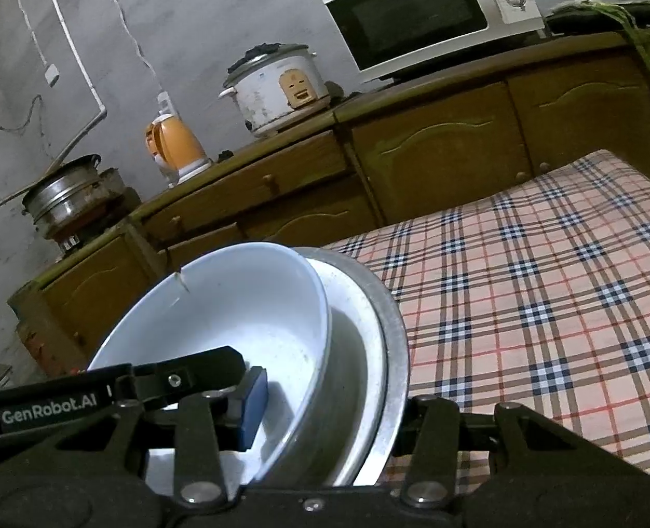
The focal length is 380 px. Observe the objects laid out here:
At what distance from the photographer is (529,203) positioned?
595 millimetres

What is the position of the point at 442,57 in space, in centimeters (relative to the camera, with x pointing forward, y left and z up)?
(75.6, -26.3, 46.4)

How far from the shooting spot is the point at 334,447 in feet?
0.310

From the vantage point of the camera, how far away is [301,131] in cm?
85.1

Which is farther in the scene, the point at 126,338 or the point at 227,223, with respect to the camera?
the point at 227,223

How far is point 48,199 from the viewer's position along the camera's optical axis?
1044 mm

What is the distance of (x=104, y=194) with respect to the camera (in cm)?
121.0

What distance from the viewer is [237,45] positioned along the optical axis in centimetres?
123.3

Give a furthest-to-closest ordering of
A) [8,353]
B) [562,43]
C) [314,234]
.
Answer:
[8,353] > [314,234] > [562,43]

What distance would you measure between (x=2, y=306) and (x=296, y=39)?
77.68 inches

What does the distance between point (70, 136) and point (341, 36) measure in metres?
1.647

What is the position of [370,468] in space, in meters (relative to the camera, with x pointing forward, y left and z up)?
(0.087, -0.012, -0.051)

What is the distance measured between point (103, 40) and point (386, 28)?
136.9cm

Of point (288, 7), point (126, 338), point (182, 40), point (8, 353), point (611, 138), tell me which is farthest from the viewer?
point (8, 353)

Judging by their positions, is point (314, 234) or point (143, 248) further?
point (143, 248)

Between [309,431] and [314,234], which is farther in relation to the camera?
[314,234]

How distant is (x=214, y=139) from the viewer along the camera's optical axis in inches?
57.39

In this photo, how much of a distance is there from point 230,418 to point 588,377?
333 millimetres

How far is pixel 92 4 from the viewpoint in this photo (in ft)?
4.103

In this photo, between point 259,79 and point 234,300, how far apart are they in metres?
0.944

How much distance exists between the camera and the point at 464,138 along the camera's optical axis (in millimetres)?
755

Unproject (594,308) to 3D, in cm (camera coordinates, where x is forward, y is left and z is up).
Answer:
(34.6, -29.2, -4.4)

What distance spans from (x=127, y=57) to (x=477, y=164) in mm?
1482
